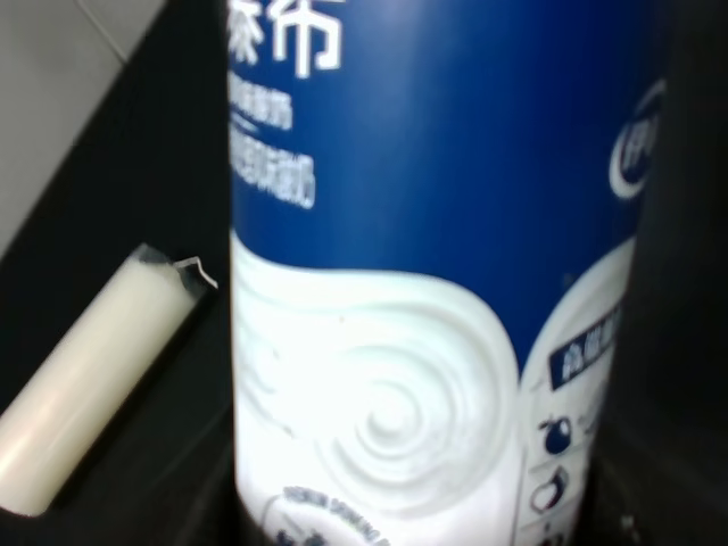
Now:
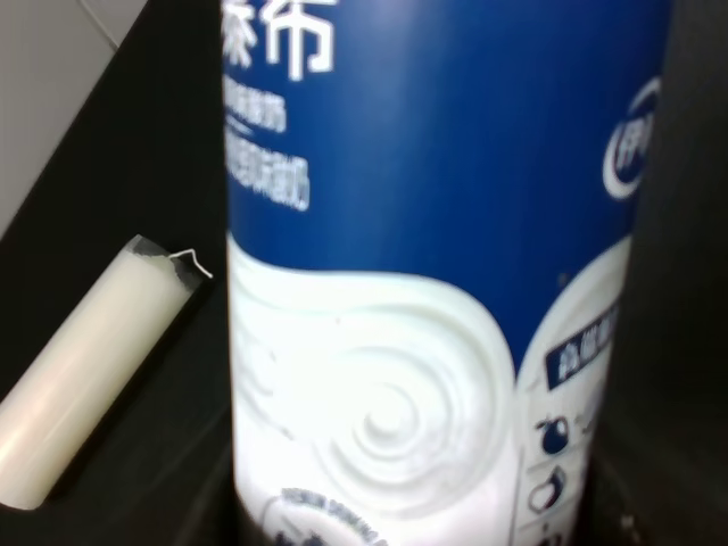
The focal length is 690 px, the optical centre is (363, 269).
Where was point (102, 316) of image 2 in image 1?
[107, 325]
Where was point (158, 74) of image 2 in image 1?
[165, 86]
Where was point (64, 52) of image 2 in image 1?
[72, 64]
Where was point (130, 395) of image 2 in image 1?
[134, 404]
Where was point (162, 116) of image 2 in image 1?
[168, 127]
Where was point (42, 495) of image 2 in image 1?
[46, 501]
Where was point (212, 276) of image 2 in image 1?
[217, 286]
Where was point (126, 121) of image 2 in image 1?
[133, 132]
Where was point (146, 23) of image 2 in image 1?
[153, 36]
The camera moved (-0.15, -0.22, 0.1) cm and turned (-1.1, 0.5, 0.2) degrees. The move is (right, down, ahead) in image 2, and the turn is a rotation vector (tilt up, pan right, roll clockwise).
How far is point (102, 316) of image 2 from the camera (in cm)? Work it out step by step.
In image 1: (107, 325)
Lens distortion: small
With the camera's turn undone = (107, 325) rotated by (1.1, -0.5, -0.2) degrees = (101, 313)
Shift in y = 313 − 316 = -3 px, too small to triangulate
Depth ≈ 38.1 cm
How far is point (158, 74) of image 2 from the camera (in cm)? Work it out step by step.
In image 1: (165, 86)
Lens distortion: small
With the camera's turn undone = (165, 86) rotated by (1.1, -0.5, -0.2) degrees = (157, 72)
Shift in y = 72 − 74 = -2 px, too small to triangulate
Depth ≈ 48.4 cm
